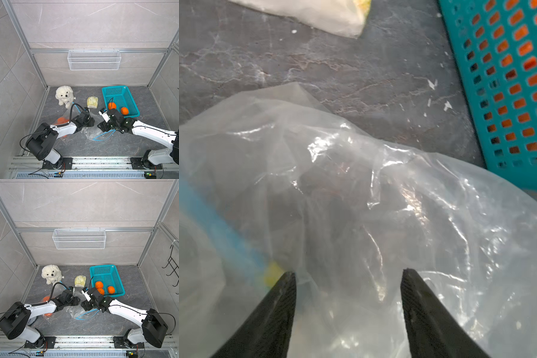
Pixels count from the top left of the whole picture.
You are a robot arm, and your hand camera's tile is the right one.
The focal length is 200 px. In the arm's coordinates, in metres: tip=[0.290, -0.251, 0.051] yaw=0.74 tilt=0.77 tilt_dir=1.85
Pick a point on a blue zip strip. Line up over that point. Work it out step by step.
Blue zip strip: at (191, 201)
Spot straight below the gripper: (329, 268)
Error right in the image ~ -0.074 m
Error up in the image ~ 0.038 m
Image right, in the arm's axes = (cos(yaw), sin(yaw)) = (cos(0.74), sin(0.74)) = (0.738, 0.674)
Image up, in the arm's axes = (-sin(yaw), cos(yaw)) = (-0.674, 0.738)
Move = error right * image right + error up * image up = -0.074 * (0.738, 0.674) + 0.038 * (-0.674, 0.738) = (-0.080, -0.022) m
Goal = tip + move = (0.290, -0.251) + (-0.080, -0.022) = (0.210, -0.273) m
Distance to move = sqrt((-0.080)**2 + (-0.022)**2) = 0.083 m
Already lined up (within 0.02 m)? 0.083 >= 0.02, so no
